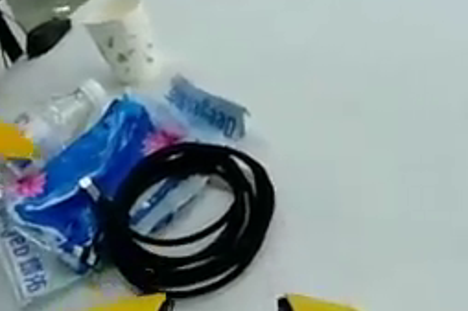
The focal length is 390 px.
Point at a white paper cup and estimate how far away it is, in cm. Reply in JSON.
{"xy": [118, 24], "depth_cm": 35.8}
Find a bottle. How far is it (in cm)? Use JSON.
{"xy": [54, 122], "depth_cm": 31.4}
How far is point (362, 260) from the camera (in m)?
0.192
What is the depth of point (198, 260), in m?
0.209
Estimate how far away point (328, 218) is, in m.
0.220
